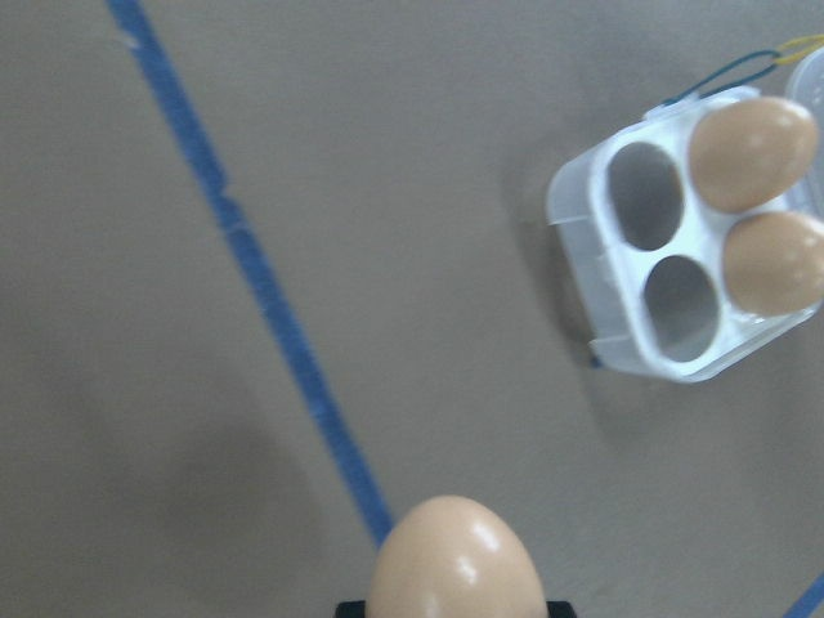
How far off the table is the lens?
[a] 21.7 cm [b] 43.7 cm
[a]
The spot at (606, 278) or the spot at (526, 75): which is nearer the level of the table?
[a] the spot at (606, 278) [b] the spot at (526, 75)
[b]
